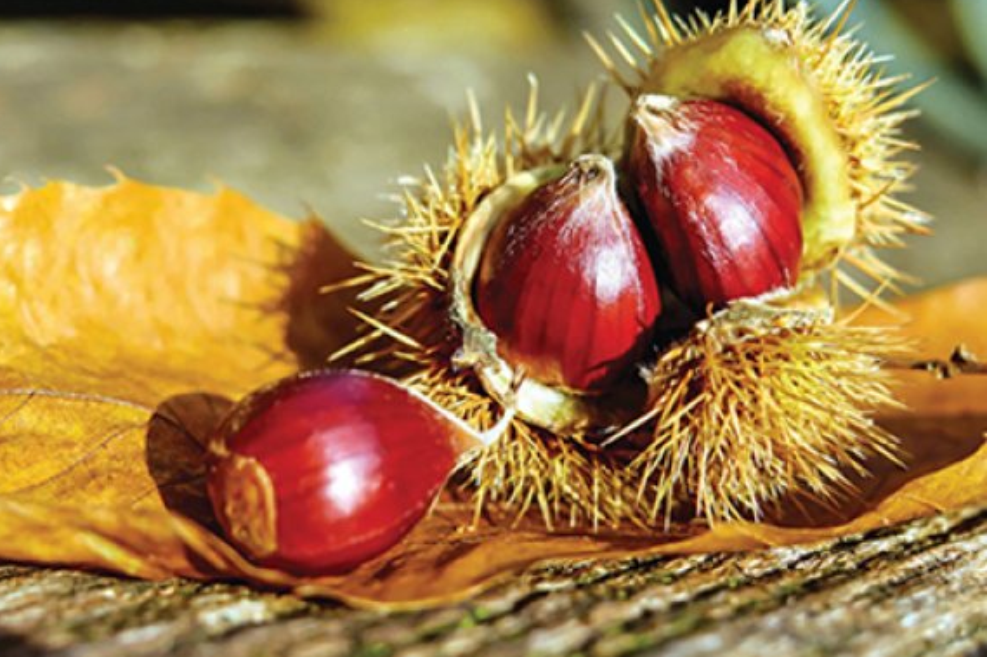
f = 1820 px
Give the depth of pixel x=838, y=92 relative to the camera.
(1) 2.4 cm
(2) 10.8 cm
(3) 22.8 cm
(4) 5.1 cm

(3)

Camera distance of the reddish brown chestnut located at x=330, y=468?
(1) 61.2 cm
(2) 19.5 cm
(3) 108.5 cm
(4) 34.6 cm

(2)

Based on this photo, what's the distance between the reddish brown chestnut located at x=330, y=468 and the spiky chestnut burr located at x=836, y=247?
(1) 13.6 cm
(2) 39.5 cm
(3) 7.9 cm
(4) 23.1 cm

(3)

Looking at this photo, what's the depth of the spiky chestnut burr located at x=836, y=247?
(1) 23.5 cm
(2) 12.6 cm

(1)

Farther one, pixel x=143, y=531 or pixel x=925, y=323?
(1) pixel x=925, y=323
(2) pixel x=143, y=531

(1)

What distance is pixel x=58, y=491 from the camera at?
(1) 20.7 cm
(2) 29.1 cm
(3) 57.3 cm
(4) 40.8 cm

(1)

